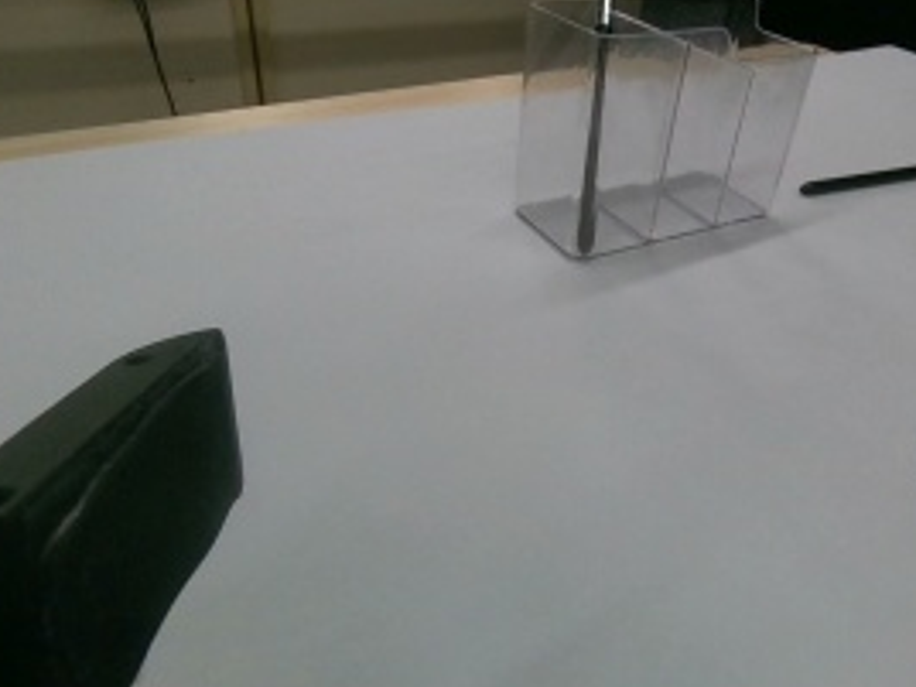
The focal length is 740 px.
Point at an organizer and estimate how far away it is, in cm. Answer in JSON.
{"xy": [698, 76], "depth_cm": 30.9}
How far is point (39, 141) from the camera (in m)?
0.458
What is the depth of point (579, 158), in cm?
30.9
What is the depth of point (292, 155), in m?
0.409
